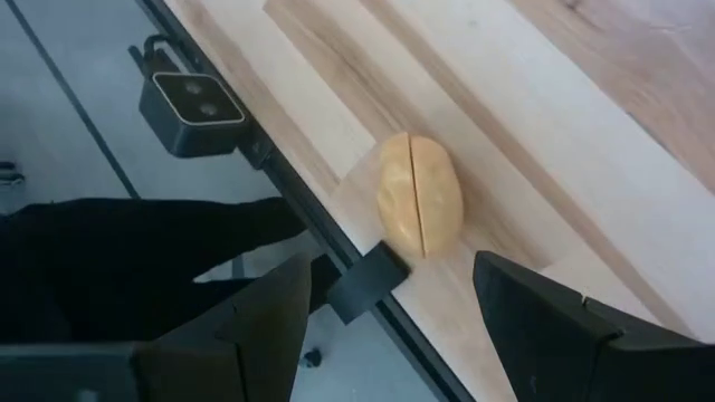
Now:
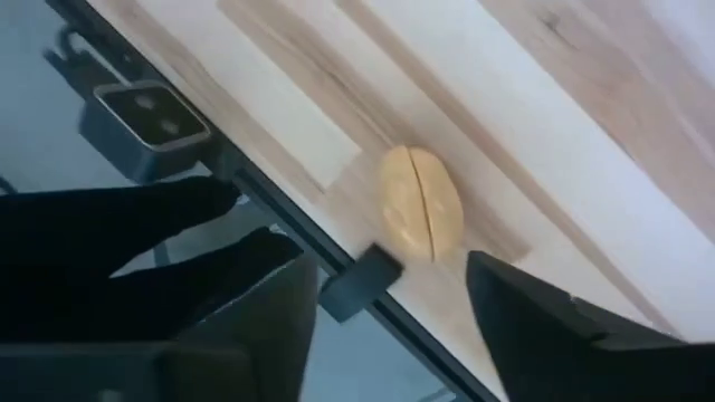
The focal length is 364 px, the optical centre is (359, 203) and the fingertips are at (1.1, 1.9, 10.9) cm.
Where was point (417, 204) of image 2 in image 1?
[407, 189]
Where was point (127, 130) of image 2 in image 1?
[170, 106]
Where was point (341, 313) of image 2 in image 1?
[346, 313]
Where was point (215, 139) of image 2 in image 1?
[249, 125]
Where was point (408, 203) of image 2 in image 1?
[398, 187]
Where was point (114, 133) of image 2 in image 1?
[161, 110]
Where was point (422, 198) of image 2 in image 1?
[414, 182]
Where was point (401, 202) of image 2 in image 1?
[392, 185]
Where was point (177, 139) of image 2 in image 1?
[213, 120]
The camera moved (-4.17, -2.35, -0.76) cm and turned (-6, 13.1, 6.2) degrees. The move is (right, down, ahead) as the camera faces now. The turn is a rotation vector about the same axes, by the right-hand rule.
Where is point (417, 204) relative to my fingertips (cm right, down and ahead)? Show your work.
In image 1: (407, 189)
Lens distortion: small
With the camera's turn undone = (407, 189) rotated by (6, -13.1, -6.2) degrees = (320, 150)
Shift in x = 320 − 417 = -97 px
Pixels from centre = 320 − 359 = -39 px
Depth = (focal length × move right − pixels from centre × move ahead) ÷ shift = (364 × (-4.17) − (-39) × (-0.76)) ÷ (-97) = (-1517.88 − 29.64) ÷ (-97) = -1547.52 ÷ (-97) = 16.0 cm
Right of the camera = (x − centre x) × depth ÷ focal length = (417 − 359) × 16.0 ÷ 364 = 2.5 cm
Down from the camera = (y − centre y) × depth ÷ focal length = (204 − 203) × 16.0 ÷ 364 = 0.0 cm
Offset = (right, down, depth) − fingertips = (2.5, 0.0, 16.0) − (1.1, 1.9, 10.9) = (1.4, -1.9, 5.1) cm
Would the fingertips close on that exact spot? no
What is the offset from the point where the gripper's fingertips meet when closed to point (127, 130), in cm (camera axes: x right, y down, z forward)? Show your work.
In image 1: (170, 106)
Lens distortion: small
With the camera's turn undone = (170, 106) rotated by (6, -13.1, -6.2) degrees = (23, 74)
Shift in x = 23 − 127 = -104 px
Pixels from centre = 23 − 359 = -336 px
Depth = (focal length × move right − pixels from centre × move ahead) ÷ shift = (364 × (-4.17) − (-336) × (-0.76)) ÷ (-104) = (-1517.88 − 255.36) ÷ (-104) = -1773.24 ÷ (-104) = 17.1 cm
Right of the camera = (x − centre x) × depth ÷ focal length = (127 − 359) × 17.1 ÷ 364 = -10.9 cm
Down from the camera = (y − centre y) × depth ÷ focal length = (130 − 203) × 17.1 ÷ 364 = -3.4 cm
Offset = (right, down, depth) − fingertips = (-10.9, -3.4, 17.1) − (1.1, 1.9, 10.9) = (-12.0, -5.3, 6.2) cm
Would the fingertips close on that exact spot? no
